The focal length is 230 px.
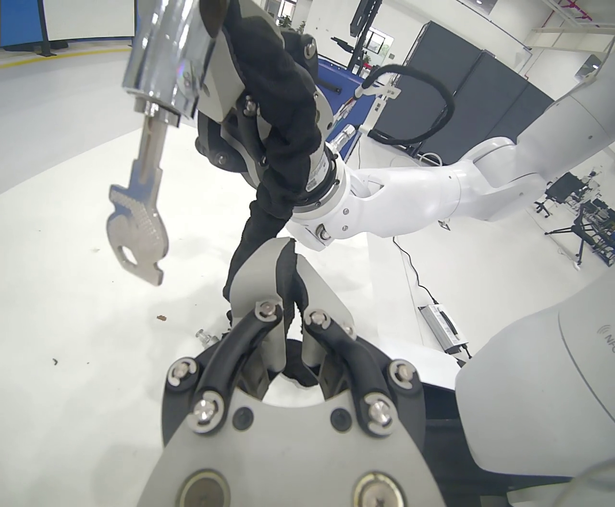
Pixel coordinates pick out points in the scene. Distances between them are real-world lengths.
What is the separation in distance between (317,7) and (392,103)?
124.28 inches

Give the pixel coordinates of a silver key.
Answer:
(138, 226)

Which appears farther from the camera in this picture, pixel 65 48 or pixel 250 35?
pixel 65 48

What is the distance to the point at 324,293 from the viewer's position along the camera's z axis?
0.103 metres

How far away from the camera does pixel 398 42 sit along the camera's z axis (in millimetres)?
4177

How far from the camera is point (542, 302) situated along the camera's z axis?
6.574 ft

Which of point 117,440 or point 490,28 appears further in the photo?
point 490,28

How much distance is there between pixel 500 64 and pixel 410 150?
1527 millimetres

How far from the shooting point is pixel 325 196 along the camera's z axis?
0.681 feet

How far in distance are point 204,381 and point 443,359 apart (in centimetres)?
86.4

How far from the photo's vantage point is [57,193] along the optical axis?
328 millimetres

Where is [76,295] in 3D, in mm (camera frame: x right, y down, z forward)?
(-246, 43, 247)

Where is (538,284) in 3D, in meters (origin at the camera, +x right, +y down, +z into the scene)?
(2.524, 0.288, 2.206)

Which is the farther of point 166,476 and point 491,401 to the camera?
point 491,401

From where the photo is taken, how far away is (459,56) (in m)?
2.816

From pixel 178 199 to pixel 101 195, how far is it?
115mm

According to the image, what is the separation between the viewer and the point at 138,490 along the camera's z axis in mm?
164

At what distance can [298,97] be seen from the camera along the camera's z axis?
0.096 m
